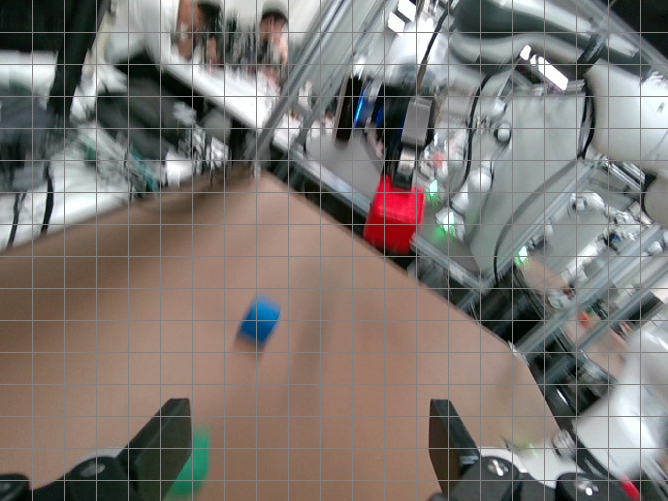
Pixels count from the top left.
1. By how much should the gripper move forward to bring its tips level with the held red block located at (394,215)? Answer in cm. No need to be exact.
19 centimeters
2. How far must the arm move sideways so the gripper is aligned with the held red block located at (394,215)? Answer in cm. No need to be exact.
6 centimeters right
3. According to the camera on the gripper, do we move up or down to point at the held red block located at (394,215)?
Up
